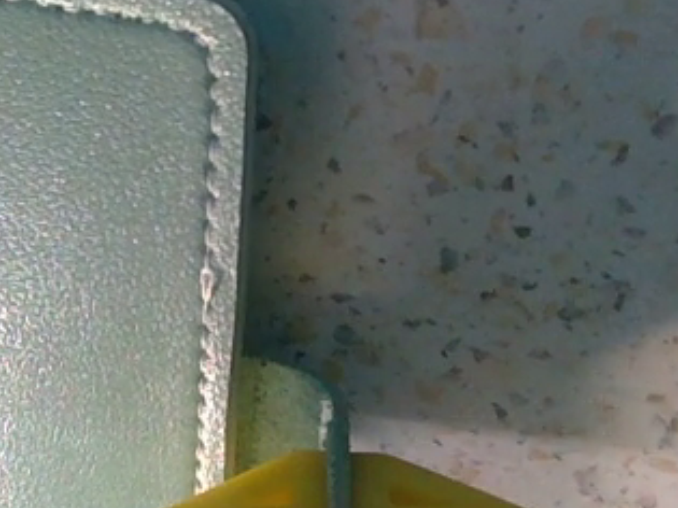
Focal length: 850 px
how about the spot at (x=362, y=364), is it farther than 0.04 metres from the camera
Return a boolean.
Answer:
true
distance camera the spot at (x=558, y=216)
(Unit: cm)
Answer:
about 9.1 centimetres
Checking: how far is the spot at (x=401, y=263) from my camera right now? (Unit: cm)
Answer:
about 9.6 centimetres
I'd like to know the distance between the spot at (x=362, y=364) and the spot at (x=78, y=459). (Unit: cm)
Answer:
about 3.6 centimetres
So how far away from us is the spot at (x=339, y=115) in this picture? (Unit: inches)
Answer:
about 3.5 inches
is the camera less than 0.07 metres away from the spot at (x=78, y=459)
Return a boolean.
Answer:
false
